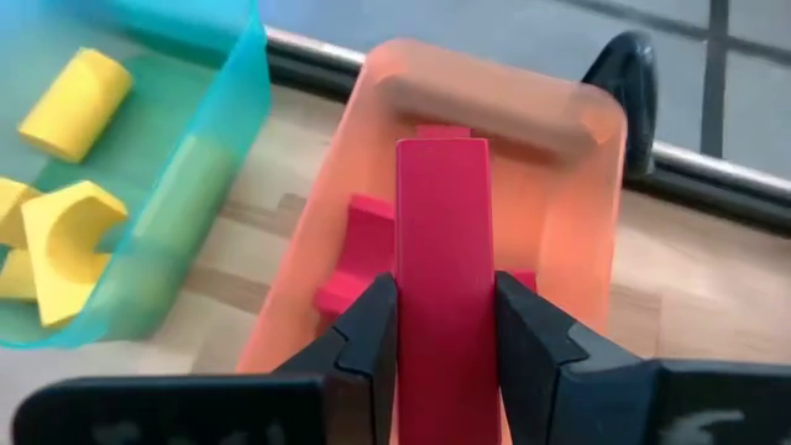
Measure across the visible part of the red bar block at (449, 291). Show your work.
Actual span ≈ 2.1 cm
Endpoints: (400, 292), (492, 291)
Span in pixels = √((492 − 400)² + (292 − 291)²) = 92 px
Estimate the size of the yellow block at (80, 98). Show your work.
Actual span ≈ 6.2 cm
Endpoints: (46, 149), (109, 58)
Span in pixels = √((109 − 46)² + (149 − 58)²) = 111 px
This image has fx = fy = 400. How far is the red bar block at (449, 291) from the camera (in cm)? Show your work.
Depth = focal length × actual span / span in pixels = 400 × 2.1 / 92 = 9.1 cm
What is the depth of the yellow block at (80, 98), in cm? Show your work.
Depth = focal length × actual span / span in pixels = 400 × 6.2 / 111 = 22.3 cm
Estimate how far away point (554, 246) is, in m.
0.231
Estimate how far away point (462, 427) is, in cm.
8.7
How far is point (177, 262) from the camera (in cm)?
20.1
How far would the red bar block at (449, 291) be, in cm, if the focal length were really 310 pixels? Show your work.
Depth = focal length × actual span / span in pixels = 310 × 2.1 / 92 = 7.1 cm
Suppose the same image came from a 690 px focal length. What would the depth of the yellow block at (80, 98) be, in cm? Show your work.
Depth = focal length × actual span / span in pixels = 690 × 6.2 / 111 = 38.5 cm
